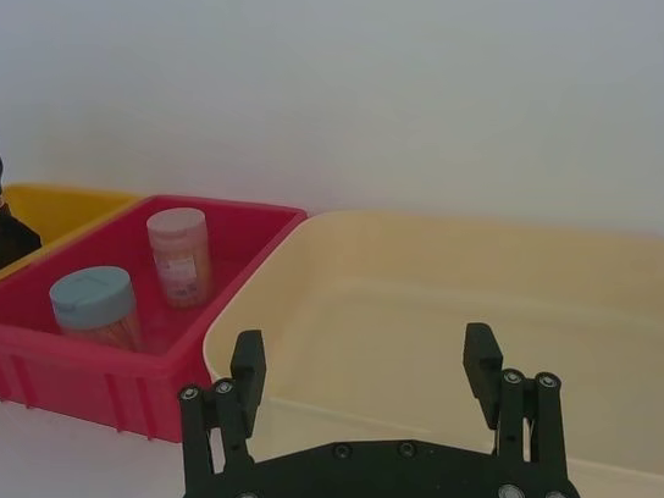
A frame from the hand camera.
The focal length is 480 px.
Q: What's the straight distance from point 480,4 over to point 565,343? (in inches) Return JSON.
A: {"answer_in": 11.0}
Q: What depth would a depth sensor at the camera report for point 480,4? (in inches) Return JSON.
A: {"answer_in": 14.3}
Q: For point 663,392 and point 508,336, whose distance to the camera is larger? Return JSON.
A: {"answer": "point 508,336"}
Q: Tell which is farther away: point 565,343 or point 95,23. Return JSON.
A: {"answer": "point 95,23"}
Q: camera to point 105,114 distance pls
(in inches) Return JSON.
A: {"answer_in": 19.9}
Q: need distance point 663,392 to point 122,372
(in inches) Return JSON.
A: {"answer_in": 14.5}
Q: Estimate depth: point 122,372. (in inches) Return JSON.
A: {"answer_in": 11.0}
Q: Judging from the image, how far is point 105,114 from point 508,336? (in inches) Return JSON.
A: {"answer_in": 18.0}
